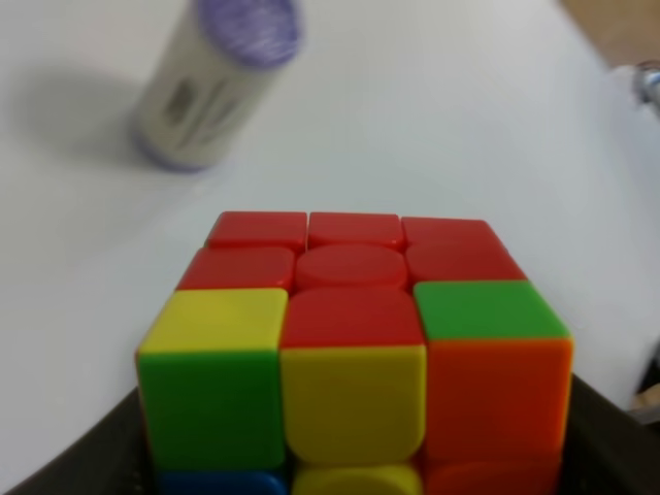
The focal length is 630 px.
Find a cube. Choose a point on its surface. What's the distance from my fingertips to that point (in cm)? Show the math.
Where the fingertips would meet: pixel (352, 395), depth ~ 12.0 cm
Cube: pixel (207, 355), depth ~ 7.7 cm
Ahead = object depth - fingertip depth = 7.7 - 12.0 = -4.3 cm
Right of the fingertips ~ -1.9 cm
Down from the fingertips ~ -1.5 cm
Distance = sqrt(ahead**2 + right**2 + down**2) = sqrt((-4.3)**2 + (-1.9)**2 + (-1.5)**2) = 4.9 cm
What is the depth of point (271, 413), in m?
0.08
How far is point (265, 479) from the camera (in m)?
0.08
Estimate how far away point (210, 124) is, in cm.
36.1
